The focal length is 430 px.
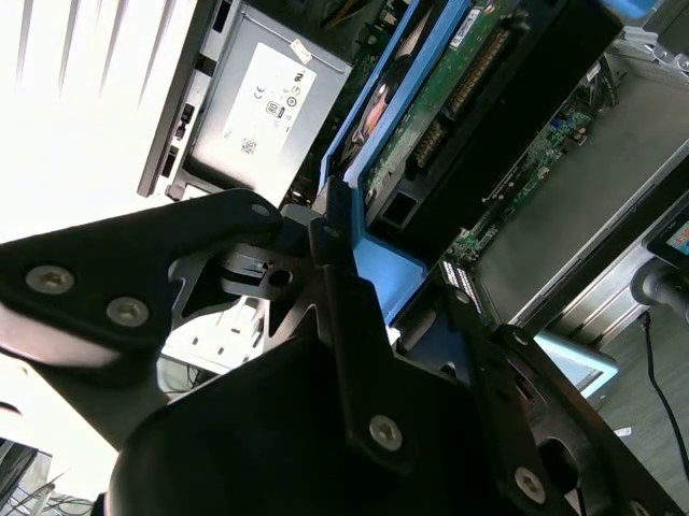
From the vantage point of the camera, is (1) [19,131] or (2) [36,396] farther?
(1) [19,131]

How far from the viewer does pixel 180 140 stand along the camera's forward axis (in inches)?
11.90

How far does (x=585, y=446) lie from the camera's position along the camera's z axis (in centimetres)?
8.9

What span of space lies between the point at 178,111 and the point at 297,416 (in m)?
0.276

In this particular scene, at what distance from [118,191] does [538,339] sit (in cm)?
56.7

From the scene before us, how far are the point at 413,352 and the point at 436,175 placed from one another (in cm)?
5.0

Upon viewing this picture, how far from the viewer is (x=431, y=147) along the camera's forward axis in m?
0.117

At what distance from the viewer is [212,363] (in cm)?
65.4

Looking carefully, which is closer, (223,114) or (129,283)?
(129,283)

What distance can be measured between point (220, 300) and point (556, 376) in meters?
0.086

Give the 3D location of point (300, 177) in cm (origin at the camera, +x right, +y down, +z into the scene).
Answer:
(-4.4, -8.1, 44.6)

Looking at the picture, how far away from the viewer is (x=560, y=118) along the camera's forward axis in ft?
1.427

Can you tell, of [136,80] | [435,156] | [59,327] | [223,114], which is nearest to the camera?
[59,327]

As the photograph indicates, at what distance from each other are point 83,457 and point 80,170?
20.38 inches

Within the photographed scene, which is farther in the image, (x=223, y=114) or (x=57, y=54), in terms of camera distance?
(x=57, y=54)

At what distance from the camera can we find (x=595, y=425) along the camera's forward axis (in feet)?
0.310

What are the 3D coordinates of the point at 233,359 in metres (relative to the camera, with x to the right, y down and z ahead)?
(-0.168, 0.159, 0.648)

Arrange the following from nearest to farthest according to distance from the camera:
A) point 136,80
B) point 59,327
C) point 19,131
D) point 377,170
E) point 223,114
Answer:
point 59,327
point 377,170
point 223,114
point 136,80
point 19,131

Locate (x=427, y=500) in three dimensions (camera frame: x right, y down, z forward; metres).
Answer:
(0.013, 0.037, 0.064)

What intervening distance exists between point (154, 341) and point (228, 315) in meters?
0.542

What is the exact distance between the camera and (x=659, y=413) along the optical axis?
194.1cm

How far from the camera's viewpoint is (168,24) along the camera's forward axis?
409mm

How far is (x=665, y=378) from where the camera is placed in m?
1.817
